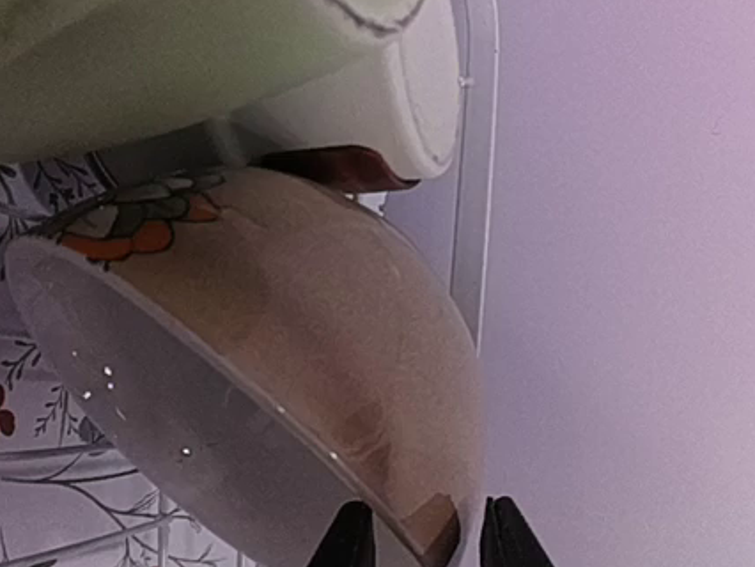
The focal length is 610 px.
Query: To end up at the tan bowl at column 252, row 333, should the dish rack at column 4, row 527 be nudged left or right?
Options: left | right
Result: right
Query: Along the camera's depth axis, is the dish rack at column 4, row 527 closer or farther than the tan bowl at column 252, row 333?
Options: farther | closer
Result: farther
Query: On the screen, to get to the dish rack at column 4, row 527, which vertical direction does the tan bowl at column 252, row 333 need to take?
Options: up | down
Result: down
